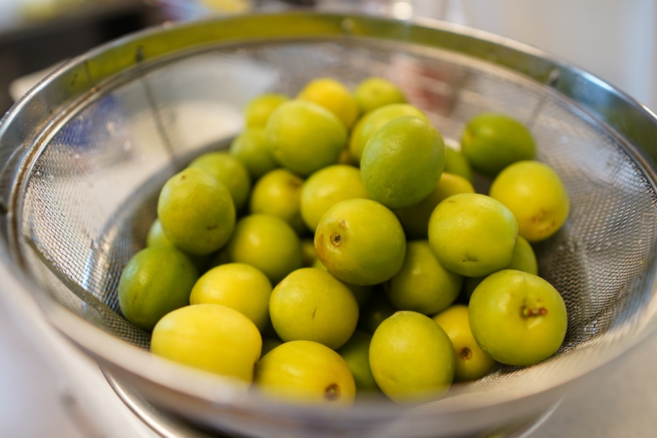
Query: Figure out the length of the yellow-green fruit at 209,339.
Result: roughly 4.1 cm
Query: Figure out the length of the pile of fruit at 351,251.
Result: roughly 19.2 cm
